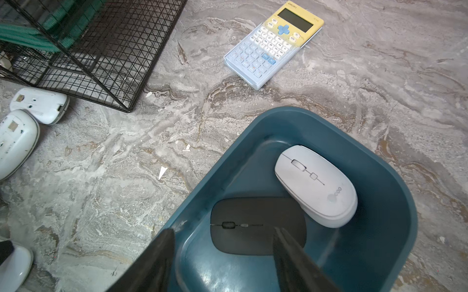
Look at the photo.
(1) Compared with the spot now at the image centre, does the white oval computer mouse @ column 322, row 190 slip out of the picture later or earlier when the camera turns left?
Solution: earlier
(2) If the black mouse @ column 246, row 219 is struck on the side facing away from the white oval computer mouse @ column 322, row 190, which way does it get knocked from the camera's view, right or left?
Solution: right
